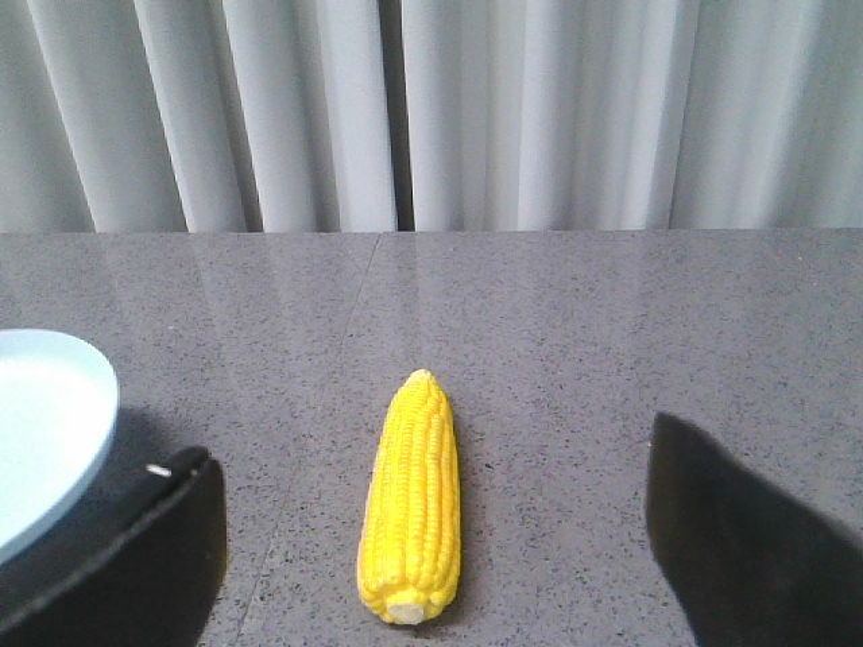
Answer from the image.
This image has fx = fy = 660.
1. What is the full left/right, up/down, forward/back move of the jaws toward the corn?
A) 0.012 m left, 0.140 m up, 0.186 m forward
B) 0.012 m left, 0.140 m down, 0.186 m forward
B) 0.012 m left, 0.140 m down, 0.186 m forward
